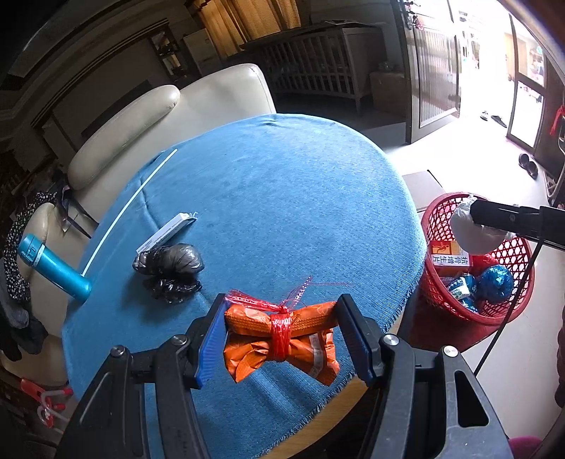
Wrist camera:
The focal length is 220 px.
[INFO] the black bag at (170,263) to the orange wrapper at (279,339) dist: 21.2 centimeters.
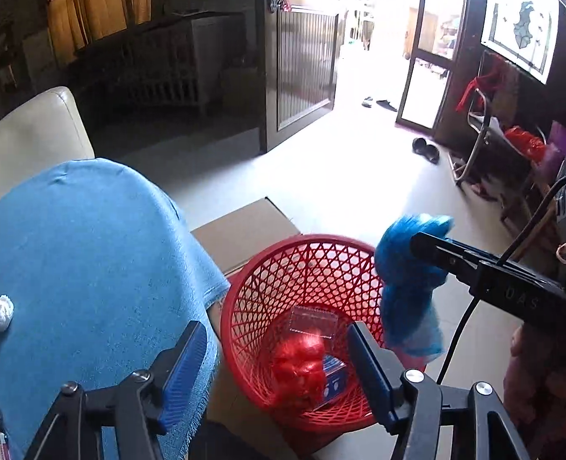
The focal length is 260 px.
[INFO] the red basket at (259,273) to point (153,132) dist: 189.8 centimeters.
